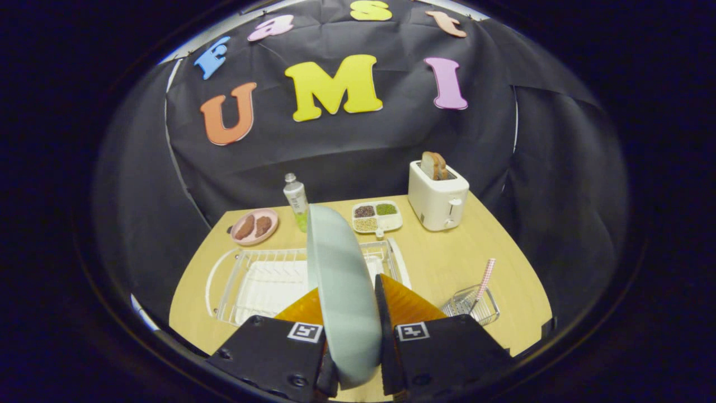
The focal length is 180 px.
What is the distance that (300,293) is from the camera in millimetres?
373

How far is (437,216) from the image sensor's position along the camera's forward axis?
0.483 meters

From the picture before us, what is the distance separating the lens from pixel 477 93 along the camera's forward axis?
53.0cm

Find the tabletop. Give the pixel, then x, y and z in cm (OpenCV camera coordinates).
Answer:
(447, 257), at (22.7, 16.1, 42.9)

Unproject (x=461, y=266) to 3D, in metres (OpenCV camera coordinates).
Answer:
(0.257, 0.181, 0.394)

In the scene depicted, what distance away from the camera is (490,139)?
66.0cm

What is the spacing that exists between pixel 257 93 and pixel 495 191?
4.387 ft

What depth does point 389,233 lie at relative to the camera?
1.790 feet

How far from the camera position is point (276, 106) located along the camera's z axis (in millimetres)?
568

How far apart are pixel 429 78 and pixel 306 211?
0.778 metres

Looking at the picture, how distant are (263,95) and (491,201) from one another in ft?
4.364

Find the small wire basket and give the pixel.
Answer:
(472, 307)

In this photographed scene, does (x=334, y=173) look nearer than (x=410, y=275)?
No

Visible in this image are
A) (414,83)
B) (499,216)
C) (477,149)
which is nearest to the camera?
(414,83)

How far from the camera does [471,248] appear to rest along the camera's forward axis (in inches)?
17.34

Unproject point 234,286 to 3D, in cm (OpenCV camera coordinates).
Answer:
(-38.2, 27.4, 37.3)

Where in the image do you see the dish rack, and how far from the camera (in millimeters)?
(263, 280), 403 millimeters

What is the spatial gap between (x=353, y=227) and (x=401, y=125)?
0.501m

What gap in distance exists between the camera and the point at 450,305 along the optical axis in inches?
10.98

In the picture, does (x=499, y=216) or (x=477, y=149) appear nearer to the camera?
(x=477, y=149)
